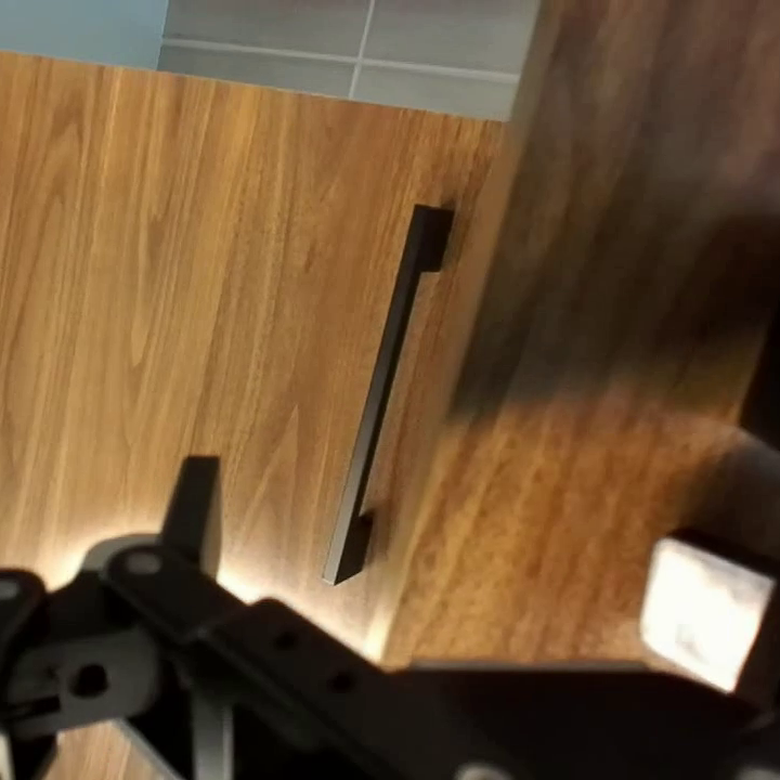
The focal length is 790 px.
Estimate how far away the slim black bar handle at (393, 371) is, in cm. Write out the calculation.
Physical span ≈ 21.8 cm
Edges: (341, 583), (435, 206)
Apparent span = √((435 - 341)² + (583 - 206)²) = 389 px
Depth = focal length · physical span / apparent span = 790 · 21.8 / 389 = 44.3 cm
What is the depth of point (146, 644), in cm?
10.5
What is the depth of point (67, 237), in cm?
59.6
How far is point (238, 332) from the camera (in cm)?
51.8
